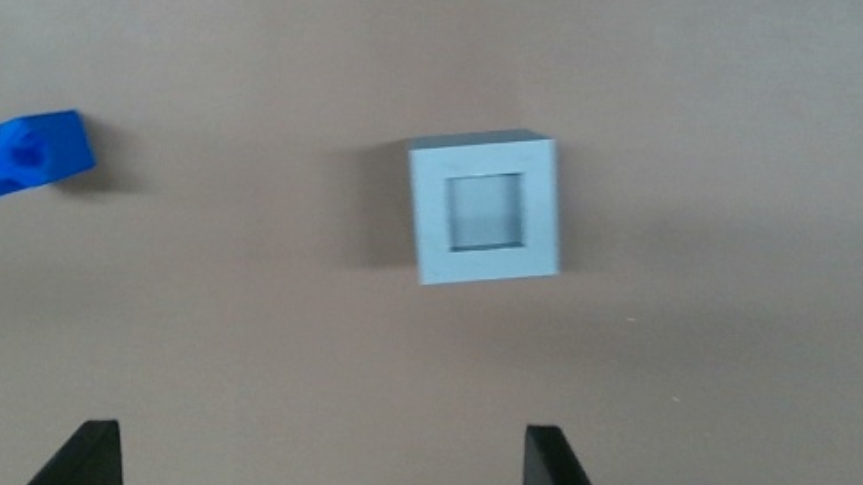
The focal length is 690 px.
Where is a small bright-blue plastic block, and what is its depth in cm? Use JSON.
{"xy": [25, 151], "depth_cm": 44.4}
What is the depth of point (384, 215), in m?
0.526
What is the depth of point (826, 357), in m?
0.543
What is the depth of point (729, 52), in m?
0.507
